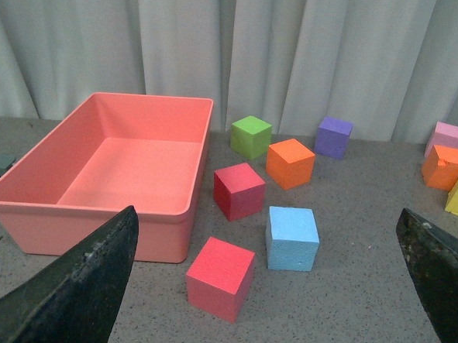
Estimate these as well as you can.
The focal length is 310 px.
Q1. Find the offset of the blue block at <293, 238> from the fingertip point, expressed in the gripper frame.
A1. right: 6.1 cm, down: 20.4 cm, forward: 20.6 cm

